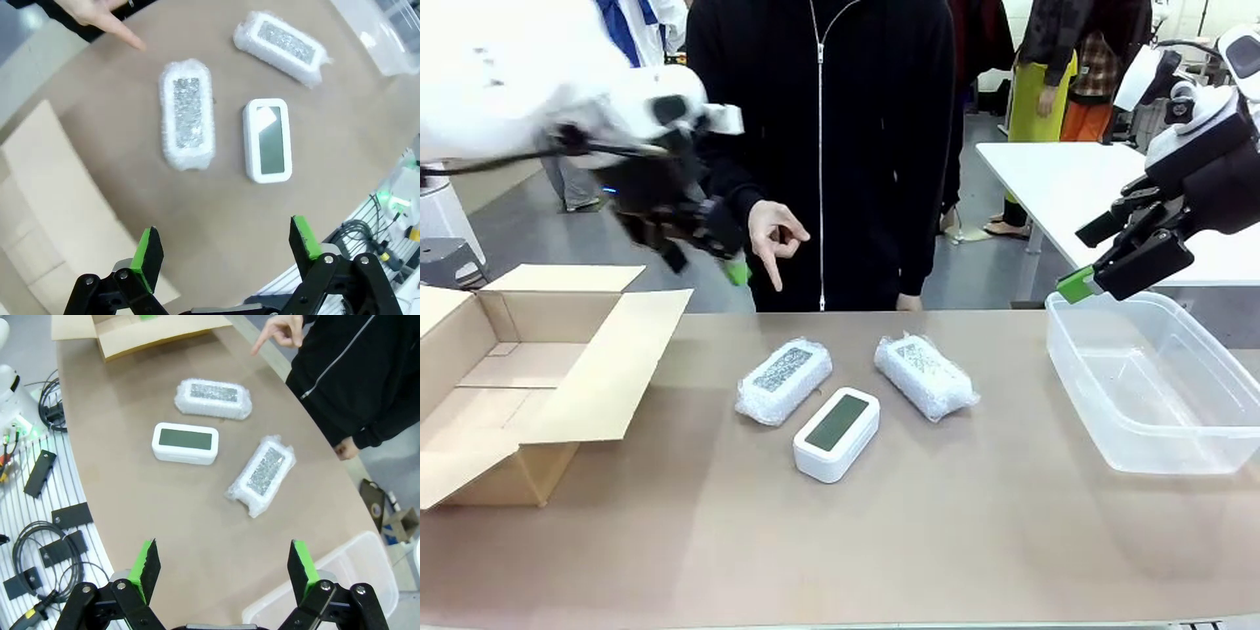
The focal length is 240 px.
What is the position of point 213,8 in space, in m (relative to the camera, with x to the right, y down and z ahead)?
(0.008, -0.304, 0.409)

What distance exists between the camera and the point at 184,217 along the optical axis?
410mm

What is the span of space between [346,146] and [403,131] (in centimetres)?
21.2

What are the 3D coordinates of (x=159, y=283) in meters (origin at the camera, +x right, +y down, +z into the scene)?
(-0.068, 0.172, 0.294)

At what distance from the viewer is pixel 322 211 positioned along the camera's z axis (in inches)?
17.08

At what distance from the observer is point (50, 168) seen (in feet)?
0.91

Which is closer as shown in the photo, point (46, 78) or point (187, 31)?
point (187, 31)

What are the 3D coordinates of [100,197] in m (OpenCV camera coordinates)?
(-0.141, 0.049, 0.283)

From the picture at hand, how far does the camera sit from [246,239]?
0.42m

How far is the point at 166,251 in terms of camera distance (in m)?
0.41

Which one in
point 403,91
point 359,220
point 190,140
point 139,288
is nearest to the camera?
point 139,288

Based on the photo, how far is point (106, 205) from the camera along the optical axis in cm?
28.4

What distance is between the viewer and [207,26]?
40.8 cm

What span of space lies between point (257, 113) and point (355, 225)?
49.4 cm

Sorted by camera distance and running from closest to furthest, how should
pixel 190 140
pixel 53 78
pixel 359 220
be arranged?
1. pixel 190 140
2. pixel 53 78
3. pixel 359 220

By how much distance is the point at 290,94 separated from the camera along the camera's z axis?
423 mm

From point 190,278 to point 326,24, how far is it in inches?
24.18

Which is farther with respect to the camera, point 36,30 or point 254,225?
point 36,30

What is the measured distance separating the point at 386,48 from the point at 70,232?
67.9 centimetres

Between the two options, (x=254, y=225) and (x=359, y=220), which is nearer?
(x=254, y=225)

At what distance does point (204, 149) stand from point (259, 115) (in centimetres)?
10.4

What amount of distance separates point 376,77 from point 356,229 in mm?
432

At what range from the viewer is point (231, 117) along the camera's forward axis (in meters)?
0.41
